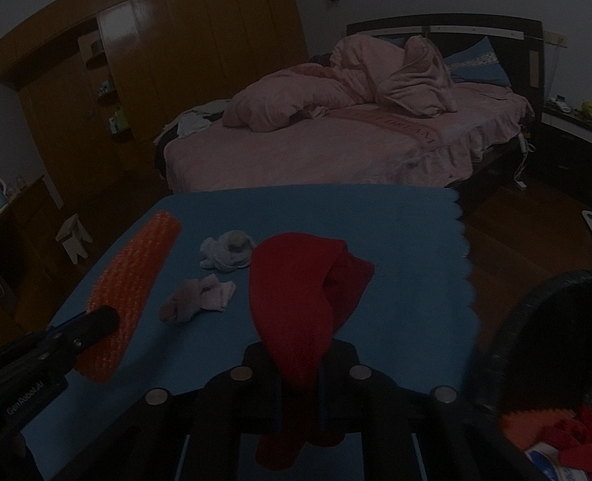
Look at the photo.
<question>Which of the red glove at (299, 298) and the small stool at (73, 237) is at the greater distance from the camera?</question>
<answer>the small stool</answer>
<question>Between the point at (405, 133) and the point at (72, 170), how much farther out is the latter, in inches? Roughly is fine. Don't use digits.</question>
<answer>seventy inches</answer>
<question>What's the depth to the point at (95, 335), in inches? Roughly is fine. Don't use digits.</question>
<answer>five inches</answer>
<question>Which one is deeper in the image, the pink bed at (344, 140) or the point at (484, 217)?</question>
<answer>the point at (484, 217)</answer>
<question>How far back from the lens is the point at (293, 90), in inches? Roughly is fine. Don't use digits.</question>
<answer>thirty-seven inches</answer>
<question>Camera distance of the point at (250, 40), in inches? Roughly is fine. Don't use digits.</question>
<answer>one hundred three inches</answer>
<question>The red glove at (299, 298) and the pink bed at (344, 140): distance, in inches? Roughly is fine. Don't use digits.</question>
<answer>thirty inches</answer>
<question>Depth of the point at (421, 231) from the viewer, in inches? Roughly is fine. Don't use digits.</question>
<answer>twelve inches</answer>
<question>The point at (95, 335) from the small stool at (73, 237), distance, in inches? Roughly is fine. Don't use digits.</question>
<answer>seventy-nine inches</answer>
